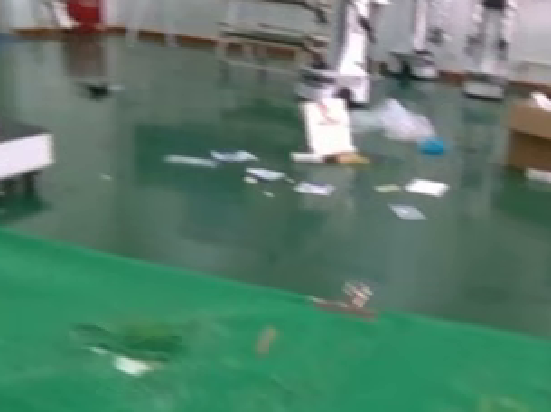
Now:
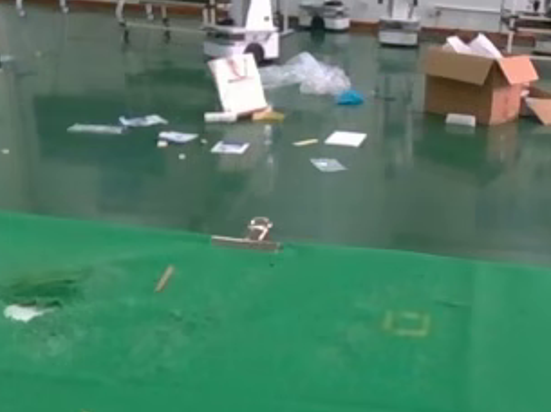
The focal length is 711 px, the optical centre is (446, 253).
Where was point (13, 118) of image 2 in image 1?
[115, 145]
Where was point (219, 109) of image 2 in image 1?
[306, 149]
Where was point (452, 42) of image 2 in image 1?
[538, 98]
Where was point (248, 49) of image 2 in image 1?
[339, 94]
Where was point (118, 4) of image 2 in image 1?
[220, 42]
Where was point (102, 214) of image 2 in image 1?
[188, 244]
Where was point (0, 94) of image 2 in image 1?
[107, 122]
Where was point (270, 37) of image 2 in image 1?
[360, 82]
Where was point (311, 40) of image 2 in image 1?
[399, 87]
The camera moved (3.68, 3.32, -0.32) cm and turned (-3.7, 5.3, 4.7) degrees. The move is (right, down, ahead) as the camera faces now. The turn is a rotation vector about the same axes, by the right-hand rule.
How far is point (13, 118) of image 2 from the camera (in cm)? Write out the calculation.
In image 1: (115, 145)
Lens distortion: too large to triangulate
Depth by eye: about 362.7 cm
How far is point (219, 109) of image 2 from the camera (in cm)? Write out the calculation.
In image 1: (306, 149)
Lens distortion: small
Without the rotation = (306, 149) rotated by (3.7, -5.3, -4.7) degrees = (224, 114)
Shift in x = 224 - 219 = 5 px, too small to triangulate
Depth by eye: about 410.0 cm
